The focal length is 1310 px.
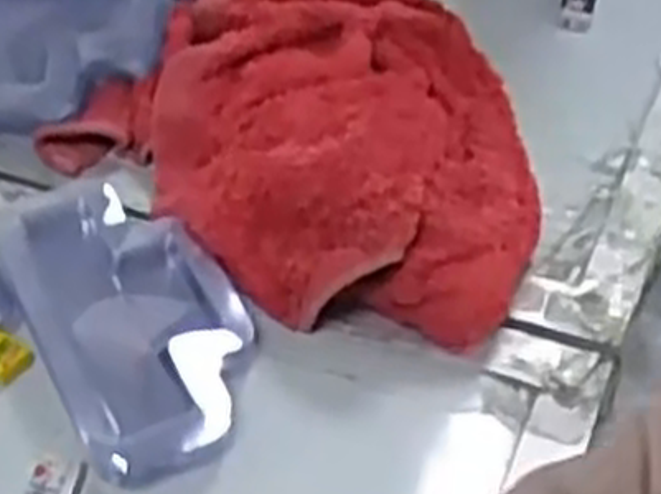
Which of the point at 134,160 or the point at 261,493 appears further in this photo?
the point at 134,160

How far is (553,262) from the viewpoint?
1.809ft

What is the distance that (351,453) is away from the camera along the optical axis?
0.490 metres

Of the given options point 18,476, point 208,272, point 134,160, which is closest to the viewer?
point 18,476

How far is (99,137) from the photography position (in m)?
0.583

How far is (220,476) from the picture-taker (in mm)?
474

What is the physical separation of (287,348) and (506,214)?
107mm

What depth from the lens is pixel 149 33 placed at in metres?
0.587

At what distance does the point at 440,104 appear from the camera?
1.886 feet

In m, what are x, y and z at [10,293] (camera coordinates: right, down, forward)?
(-0.127, 0.019, 0.520)

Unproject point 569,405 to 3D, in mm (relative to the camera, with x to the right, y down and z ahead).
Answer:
(93, 62, 505)

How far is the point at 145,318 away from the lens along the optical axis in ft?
1.679

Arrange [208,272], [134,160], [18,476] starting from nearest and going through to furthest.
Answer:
[18,476] → [208,272] → [134,160]

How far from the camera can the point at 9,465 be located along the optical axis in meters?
0.479

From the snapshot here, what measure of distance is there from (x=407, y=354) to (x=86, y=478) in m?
0.136

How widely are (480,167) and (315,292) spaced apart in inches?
3.82

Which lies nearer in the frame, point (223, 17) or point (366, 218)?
point (366, 218)

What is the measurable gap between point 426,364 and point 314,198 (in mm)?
80

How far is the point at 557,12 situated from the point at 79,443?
35.0cm

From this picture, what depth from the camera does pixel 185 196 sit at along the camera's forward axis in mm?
535

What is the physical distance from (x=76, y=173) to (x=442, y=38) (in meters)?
0.180

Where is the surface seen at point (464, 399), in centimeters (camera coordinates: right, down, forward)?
(5.2, 5.9, 50.7)
